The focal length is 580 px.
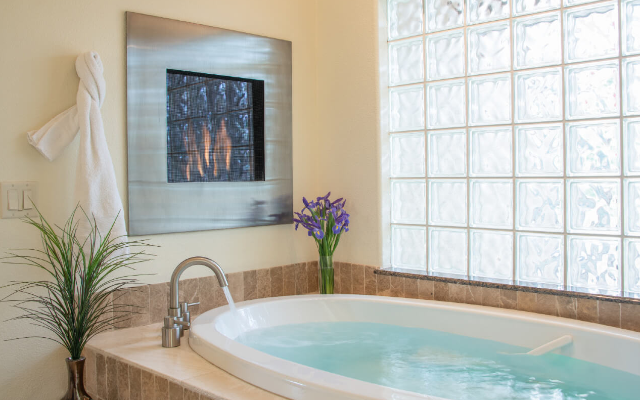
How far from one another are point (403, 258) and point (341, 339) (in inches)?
26.9

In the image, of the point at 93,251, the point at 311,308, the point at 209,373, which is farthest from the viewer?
the point at 311,308

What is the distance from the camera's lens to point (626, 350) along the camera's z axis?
1.92 metres

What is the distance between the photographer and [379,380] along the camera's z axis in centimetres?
189

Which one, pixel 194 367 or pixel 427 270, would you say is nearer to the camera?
pixel 194 367

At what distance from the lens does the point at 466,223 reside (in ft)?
8.69

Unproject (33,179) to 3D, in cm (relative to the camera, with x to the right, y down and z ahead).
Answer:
(-105, -7, 216)

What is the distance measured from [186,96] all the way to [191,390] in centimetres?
136

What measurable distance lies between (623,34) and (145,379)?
82.2 inches

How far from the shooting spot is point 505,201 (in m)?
2.54

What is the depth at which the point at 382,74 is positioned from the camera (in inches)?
114

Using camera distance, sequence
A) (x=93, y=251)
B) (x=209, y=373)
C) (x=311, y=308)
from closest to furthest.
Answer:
(x=209, y=373) → (x=93, y=251) → (x=311, y=308)

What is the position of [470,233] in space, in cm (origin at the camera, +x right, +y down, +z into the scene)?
(68, 15, 264)

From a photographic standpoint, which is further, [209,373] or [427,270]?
[427,270]

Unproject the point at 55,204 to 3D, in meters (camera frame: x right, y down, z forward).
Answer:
(-0.99, 0.02, 2.21)

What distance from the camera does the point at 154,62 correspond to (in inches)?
97.5

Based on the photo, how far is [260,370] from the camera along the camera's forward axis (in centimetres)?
165

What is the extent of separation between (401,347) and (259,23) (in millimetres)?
1695

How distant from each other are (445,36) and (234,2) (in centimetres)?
101

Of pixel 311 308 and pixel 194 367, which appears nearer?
pixel 194 367

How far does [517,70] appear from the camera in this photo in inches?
96.7

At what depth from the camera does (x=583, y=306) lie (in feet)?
7.20

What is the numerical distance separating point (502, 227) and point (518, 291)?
0.30 metres
